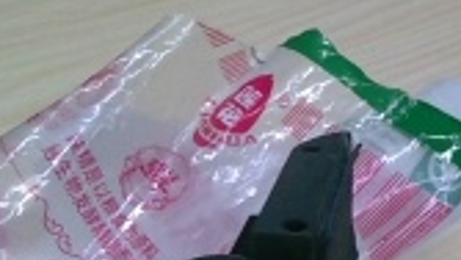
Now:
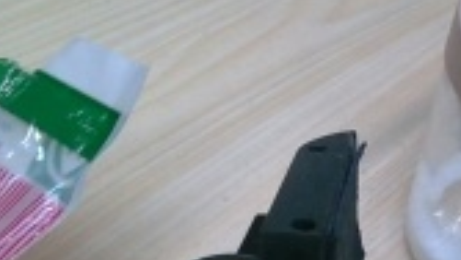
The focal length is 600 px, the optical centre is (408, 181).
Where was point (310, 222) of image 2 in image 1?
on the gripper
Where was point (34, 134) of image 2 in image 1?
[415, 147]
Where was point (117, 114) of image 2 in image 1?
out of view
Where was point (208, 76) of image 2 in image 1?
hidden
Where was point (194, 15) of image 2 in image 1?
[441, 67]
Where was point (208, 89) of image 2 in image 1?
hidden
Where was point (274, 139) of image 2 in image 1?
out of view
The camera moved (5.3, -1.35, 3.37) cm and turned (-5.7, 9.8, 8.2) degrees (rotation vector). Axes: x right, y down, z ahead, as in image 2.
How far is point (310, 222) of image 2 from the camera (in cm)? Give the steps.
Same point in image 1: it moves with the camera, so can't triangulate
Depth by eye ≈ 8.1 cm
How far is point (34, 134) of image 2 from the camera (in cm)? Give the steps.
Same point in image 1: (415, 147)
Lens distortion: small
Corrected for the turn = (415, 147) rotated by (5.7, -9.8, -8.2) degrees = (302, 93)
Shift in x = 302 - 34 = 268 px
Pixels from centre = 302 - 408 = -106 px
Depth = (focal length * move right - pixels from centre * move ahead) / shift = (600 * 5.3 - (-106) * 3.37) / 268 = (3180 - (-357.22)) / 268 = 3537.22 / 268 = 13.2 cm
